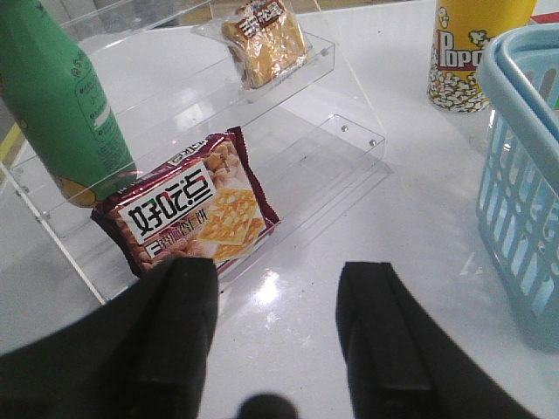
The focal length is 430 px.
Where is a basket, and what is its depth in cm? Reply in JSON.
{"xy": [527, 178], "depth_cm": 31.7}
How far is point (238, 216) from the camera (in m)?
0.405
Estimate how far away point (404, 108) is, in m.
0.594
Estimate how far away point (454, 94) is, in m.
0.559
